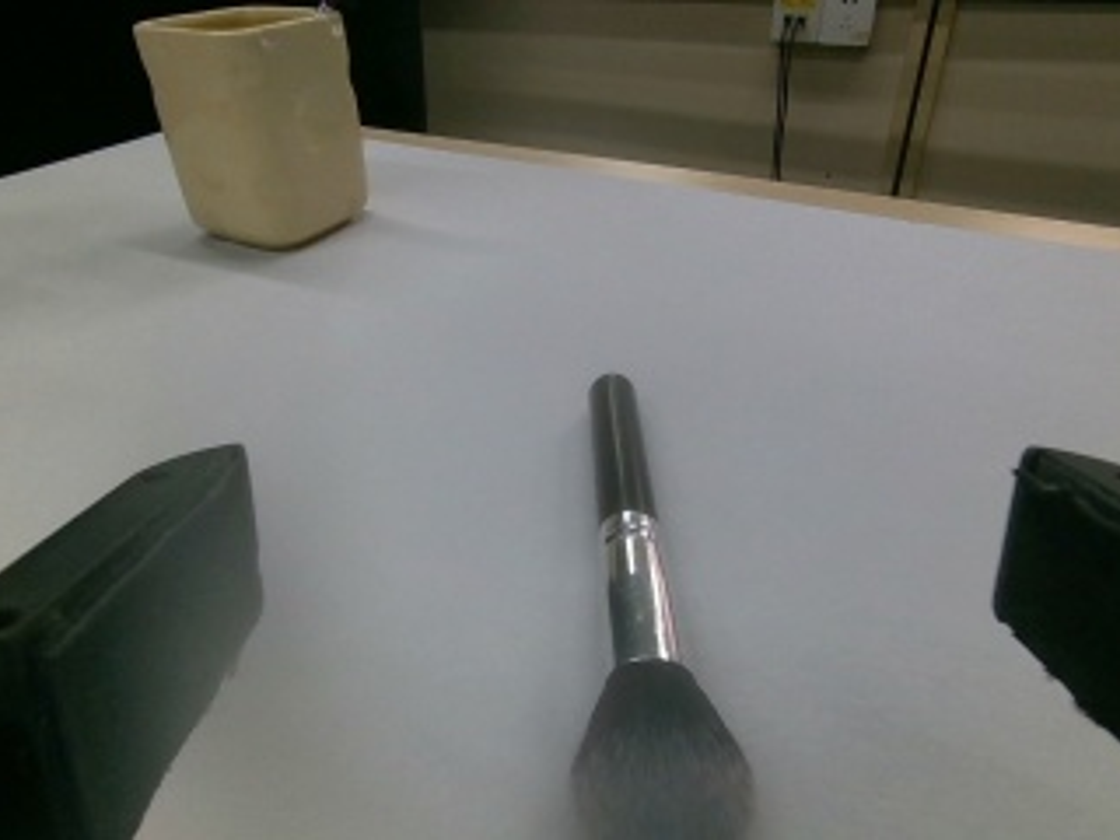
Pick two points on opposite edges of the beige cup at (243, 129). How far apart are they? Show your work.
Real size ≈ 9.8 cm
Edges: (167, 142), (356, 110)
Size in the image = √((356 - 167)² + (142 - 110)²) = 192 px
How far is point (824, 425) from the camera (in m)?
0.262
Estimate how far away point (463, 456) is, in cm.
25.5
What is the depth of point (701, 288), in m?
0.353
